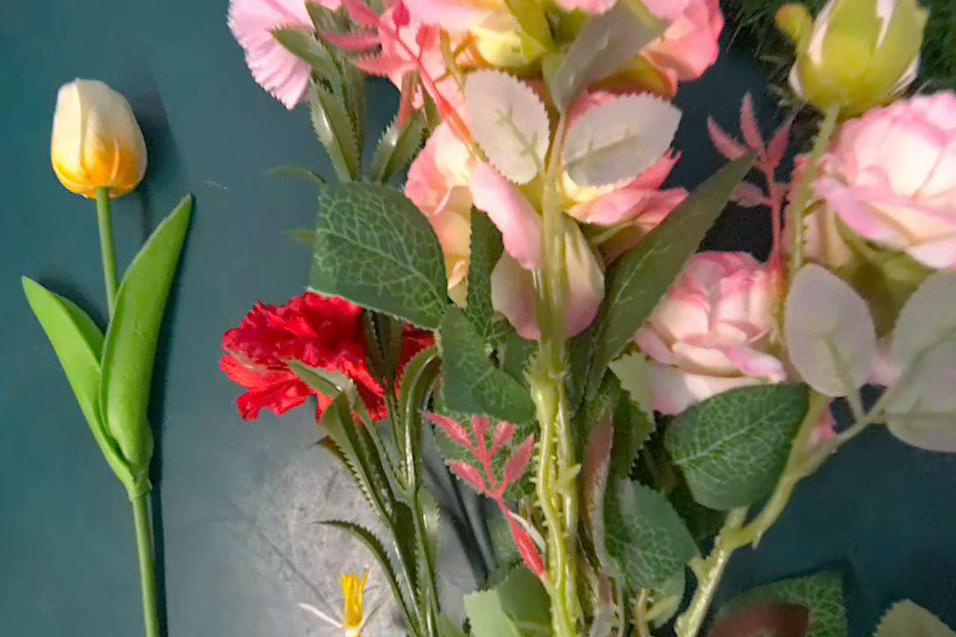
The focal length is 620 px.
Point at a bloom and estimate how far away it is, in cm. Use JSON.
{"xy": [94, 134], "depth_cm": 24.8}
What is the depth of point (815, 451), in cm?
14.7
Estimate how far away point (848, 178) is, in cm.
13.6
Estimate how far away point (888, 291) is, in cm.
13.8
